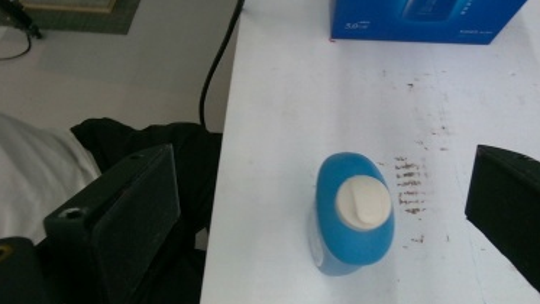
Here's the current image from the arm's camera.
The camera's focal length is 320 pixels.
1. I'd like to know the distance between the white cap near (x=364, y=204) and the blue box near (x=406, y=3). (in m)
About 0.339 m, straight-line.
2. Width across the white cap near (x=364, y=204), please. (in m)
Around 0.032 m, I'd say.
